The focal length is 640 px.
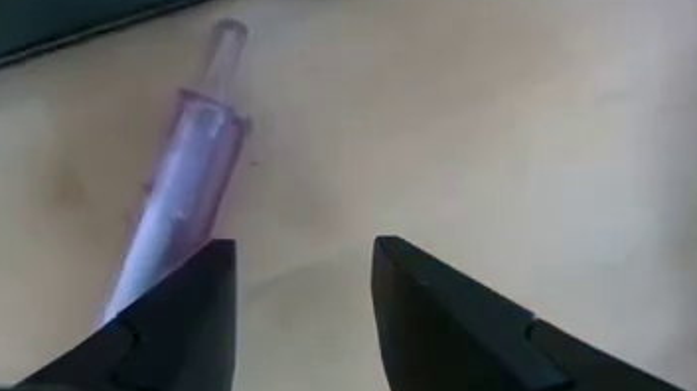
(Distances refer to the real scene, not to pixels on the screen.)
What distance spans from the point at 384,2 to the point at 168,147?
4.5cm

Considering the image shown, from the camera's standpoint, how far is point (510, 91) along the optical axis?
0.12 metres

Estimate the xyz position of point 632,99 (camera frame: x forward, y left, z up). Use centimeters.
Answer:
(13.0, -5.3, 1.9)

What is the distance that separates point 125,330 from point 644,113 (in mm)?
107

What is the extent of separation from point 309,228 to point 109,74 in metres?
0.04

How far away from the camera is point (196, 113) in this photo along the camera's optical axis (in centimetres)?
10.3

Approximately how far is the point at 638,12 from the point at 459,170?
0.05 m

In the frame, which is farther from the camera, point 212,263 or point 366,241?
point 366,241

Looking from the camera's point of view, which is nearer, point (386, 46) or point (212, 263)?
point (212, 263)

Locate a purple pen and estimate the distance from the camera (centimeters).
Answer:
(178, 182), 10.4 centimeters

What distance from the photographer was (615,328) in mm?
138

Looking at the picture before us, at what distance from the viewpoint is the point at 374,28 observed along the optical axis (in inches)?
4.38

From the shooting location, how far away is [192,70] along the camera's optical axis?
0.10 metres

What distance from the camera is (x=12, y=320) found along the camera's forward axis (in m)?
0.10

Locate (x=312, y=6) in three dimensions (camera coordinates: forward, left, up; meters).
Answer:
(0.107, 0.006, 0.032)

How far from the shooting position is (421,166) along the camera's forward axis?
0.12 metres

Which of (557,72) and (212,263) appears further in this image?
(557,72)

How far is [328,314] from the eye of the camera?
0.12 metres
